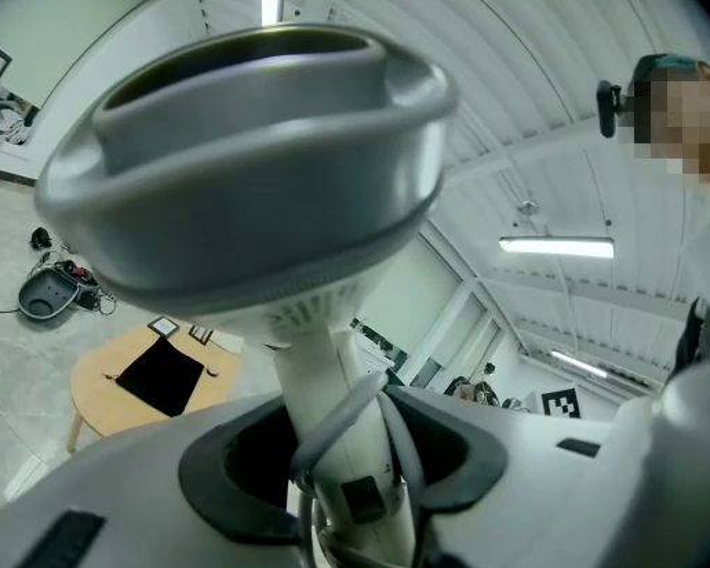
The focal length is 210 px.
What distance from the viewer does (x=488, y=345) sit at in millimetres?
3961

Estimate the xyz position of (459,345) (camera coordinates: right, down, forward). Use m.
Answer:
(2.029, 1.165, 3.705)

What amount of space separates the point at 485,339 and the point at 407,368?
1.973m

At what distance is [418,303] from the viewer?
3.206 metres

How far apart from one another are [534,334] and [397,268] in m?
3.123

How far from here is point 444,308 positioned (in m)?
3.431

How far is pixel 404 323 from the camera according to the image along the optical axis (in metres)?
3.164

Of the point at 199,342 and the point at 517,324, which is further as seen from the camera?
the point at 517,324

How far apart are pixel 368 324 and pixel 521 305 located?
2904mm

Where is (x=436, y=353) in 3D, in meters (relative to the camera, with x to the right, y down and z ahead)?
(1.471, 1.240, 3.509)

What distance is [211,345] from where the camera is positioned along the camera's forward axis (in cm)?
92.8

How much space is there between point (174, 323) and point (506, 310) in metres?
4.831

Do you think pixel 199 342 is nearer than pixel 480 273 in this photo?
Yes

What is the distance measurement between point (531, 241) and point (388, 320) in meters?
2.062

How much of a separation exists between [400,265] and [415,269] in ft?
0.928

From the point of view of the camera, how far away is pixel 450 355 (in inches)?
143.78

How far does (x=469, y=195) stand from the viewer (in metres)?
2.167

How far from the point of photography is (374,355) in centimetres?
231.5

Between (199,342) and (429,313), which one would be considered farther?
(429,313)

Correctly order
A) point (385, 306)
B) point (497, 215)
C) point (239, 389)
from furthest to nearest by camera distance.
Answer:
point (385, 306) > point (497, 215) > point (239, 389)

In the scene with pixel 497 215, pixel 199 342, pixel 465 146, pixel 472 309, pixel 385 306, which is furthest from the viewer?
pixel 472 309

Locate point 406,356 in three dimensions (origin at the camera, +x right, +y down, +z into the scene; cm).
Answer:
(86.1, 120.4, 331.9)

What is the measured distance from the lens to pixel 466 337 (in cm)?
373.4
